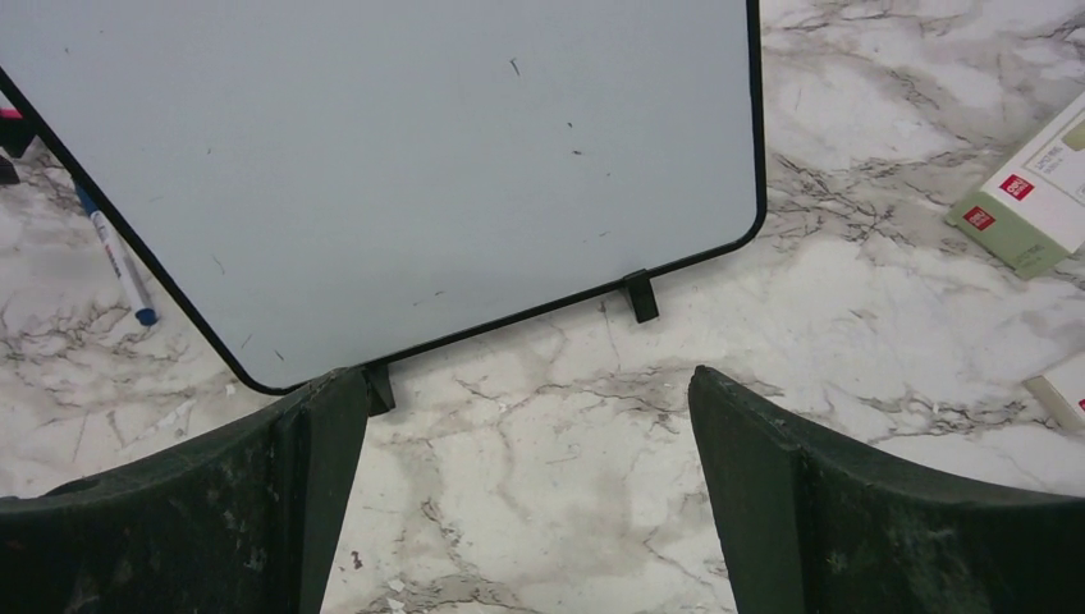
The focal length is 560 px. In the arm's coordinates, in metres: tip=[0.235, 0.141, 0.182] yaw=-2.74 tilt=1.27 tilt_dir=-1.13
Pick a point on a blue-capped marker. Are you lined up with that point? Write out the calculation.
Blue-capped marker: at (117, 265)
Where the gripper would land, going straight down: (573, 462)
Error right in the picture ≈ -0.308 m
Error up in the picture ≈ 0.134 m
Picture right, in the arm's axes = (cos(yaw), sin(yaw)) = (cos(-2.74), sin(-2.74)) = (-0.920, -0.391)
Picture up, in the arm's axes = (-sin(yaw), cos(yaw)) = (0.391, -0.920)
Move = error right × picture right + error up × picture up = -0.308 × (-0.920, -0.391) + 0.134 × (0.391, -0.920) = (0.336, -0.003) m
Goal = tip + move = (0.235, 0.141) + (0.336, -0.003) = (0.571, 0.138) m
Length of the move = √(0.336² + (-0.003)²) = 0.336 m
Lined up (within 0.02 m)? 0.336 ≥ 0.02, so no
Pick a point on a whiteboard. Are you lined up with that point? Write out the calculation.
Whiteboard: at (384, 166)
Where the gripper would land, going straight down: (573, 462)
Error right in the picture ≈ -0.074 m
Error up in the picture ≈ 0.116 m
Picture right, in the arm's axes = (cos(yaw), sin(yaw)) = (cos(-2.74), sin(-2.74)) = (-0.920, -0.391)
Picture up, in the arm's axes = (-sin(yaw), cos(yaw)) = (0.391, -0.920)
Move = error right × picture right + error up × picture up = -0.074 × (-0.920, -0.391) + 0.116 × (0.391, -0.920) = (0.113, -0.078) m
Goal = tip + move = (0.235, 0.141) + (0.113, -0.078) = (0.348, 0.063) m
Length of the move = √(0.113² + (-0.078)²) = 0.137 m
Lined up (within 0.02 m)? 0.137 ≥ 0.02, so no
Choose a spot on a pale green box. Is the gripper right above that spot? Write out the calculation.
Pale green box: at (1030, 192)
Where the gripper would land, going straight down: (573, 462)
Error right in the picture ≈ 0.251 m
Error up in the picture ≈ 0.129 m
Picture right, in the arm's axes = (cos(yaw), sin(yaw)) = (cos(-2.74), sin(-2.74)) = (-0.920, -0.391)
Picture up, in the arm's axes = (-sin(yaw), cos(yaw)) = (0.391, -0.920)
Move = error right × picture right + error up × picture up = 0.251 × (-0.920, -0.391) + 0.129 × (0.391, -0.920) = (-0.180, -0.217) m
Goal = tip + move = (0.235, 0.141) + (-0.180, -0.217) = (0.055, -0.076) m
Length of the move = √((-0.180)² + (-0.217)²) = 0.282 m
Lined up (within 0.02 m)? 0.282 ≥ 0.02, so no
